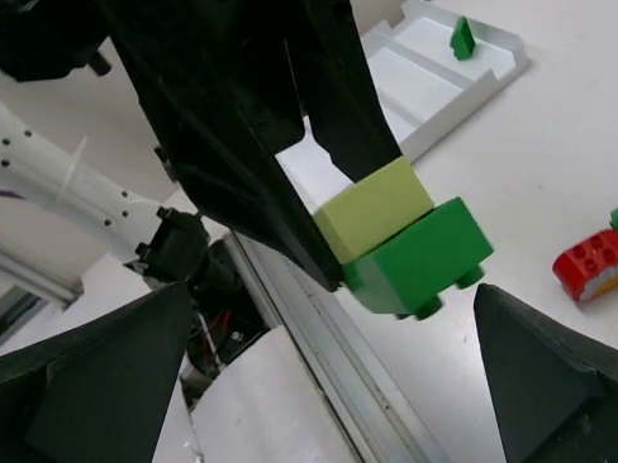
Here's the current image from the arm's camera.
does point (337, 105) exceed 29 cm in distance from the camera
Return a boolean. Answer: false
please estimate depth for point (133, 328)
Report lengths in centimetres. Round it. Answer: Point (133, 328) sits about 11 cm away.
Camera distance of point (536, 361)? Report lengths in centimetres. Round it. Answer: Looks like 10 cm.
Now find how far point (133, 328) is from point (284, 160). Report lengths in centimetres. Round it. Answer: About 66 cm, straight-line.
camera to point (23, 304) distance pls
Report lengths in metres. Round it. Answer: 0.97 m or so.
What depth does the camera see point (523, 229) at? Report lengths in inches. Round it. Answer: Approximately 19 in.
